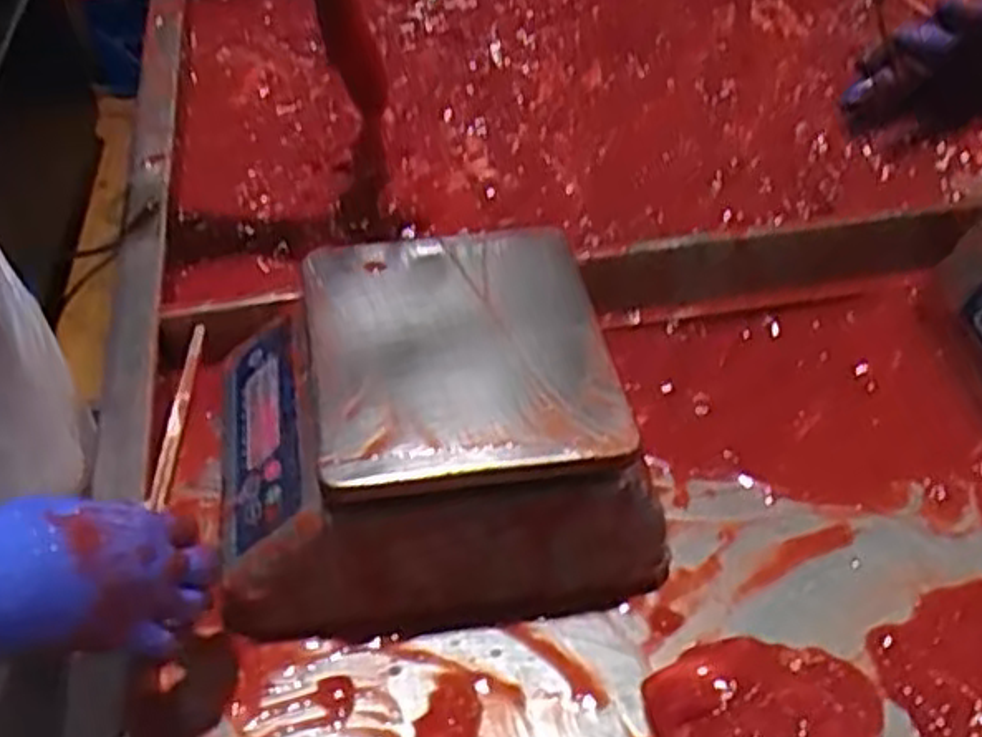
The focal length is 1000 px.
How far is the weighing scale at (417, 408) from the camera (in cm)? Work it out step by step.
Opposite edges: (218, 525), (667, 525)
Actual size ≈ 29.8 cm
Apparent size = 667 - 218 = 449 px
Depth = focal length × actual size / apparent size = 1000 × 29.8 / 449 = 66.4 cm
